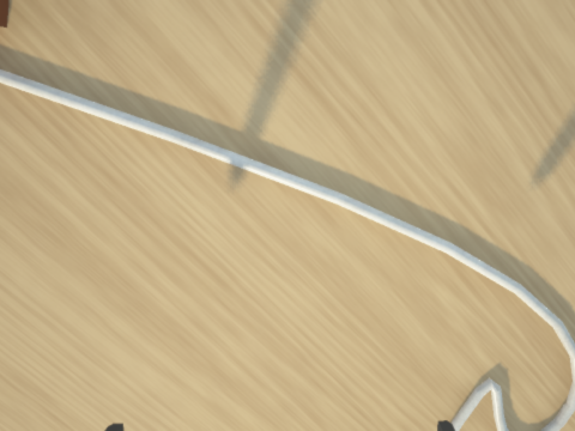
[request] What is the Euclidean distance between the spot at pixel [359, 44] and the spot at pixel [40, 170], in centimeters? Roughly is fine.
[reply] 10 centimeters.
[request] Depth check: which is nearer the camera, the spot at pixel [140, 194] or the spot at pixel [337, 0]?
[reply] The spot at pixel [337, 0].
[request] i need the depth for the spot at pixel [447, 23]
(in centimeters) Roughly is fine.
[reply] 11 centimeters.
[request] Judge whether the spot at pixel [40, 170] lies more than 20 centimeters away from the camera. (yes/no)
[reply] No.
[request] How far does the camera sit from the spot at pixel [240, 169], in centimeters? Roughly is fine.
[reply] 13 centimeters.
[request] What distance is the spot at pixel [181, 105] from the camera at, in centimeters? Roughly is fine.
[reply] 12 centimeters.
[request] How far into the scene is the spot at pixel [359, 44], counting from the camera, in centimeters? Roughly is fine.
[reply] 12 centimeters.
